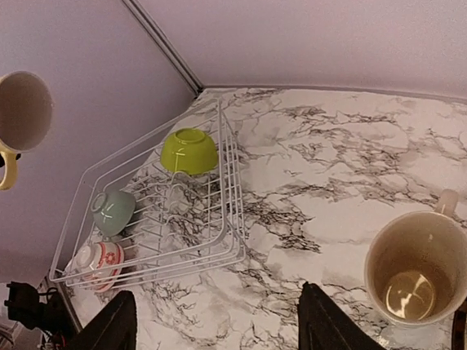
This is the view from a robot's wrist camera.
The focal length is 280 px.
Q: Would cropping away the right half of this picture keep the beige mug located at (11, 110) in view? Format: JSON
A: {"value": "yes"}
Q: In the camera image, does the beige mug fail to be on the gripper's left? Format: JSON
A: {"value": "no"}
